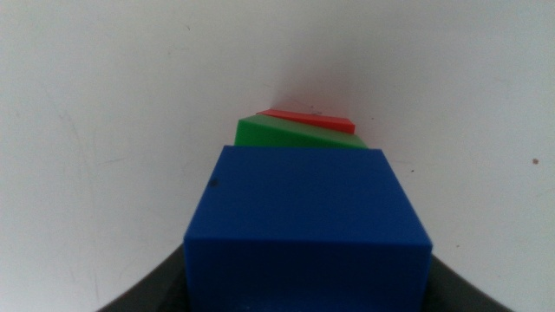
Prompt: Depth estimate for pixel column 379, row 125, please. Measure in centimeters. Roughly is fine. Write numbers in words.
Response: twenty-four centimetres

Prompt: From the camera, how far is pixel column 260, row 161, in centimeters? Roughly is fine. Write numbers in words.
Response: thirteen centimetres

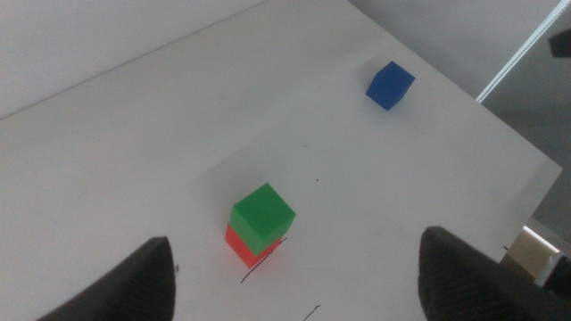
Prompt: Depth estimate for pixel column 390, row 42, please. Measure in centimeters. Roughly is fine. Write numbers in words.
Response: eighty-one centimetres

Prompt: From the camera, how far is pixel column 351, row 306, in centimeters? Roughly is fine. Write numbers in words.
Response: fifty centimetres

